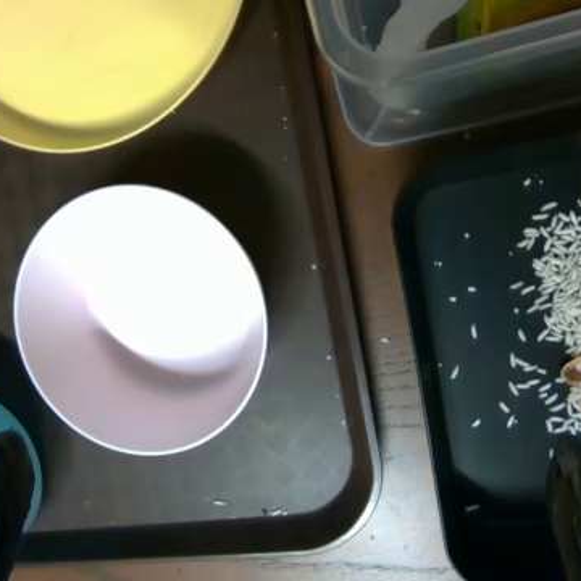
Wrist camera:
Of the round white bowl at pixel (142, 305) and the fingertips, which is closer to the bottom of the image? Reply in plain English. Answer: The fingertips are nearer the bottom of the image than the round white bowl at pixel (142, 305).
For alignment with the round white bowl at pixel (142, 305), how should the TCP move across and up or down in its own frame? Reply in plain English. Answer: You'd move 7.4 cm to the left and 5.1 cm down.
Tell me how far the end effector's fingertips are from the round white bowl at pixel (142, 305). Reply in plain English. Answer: roughly 19.5 cm
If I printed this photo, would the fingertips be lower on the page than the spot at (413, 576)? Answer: No.
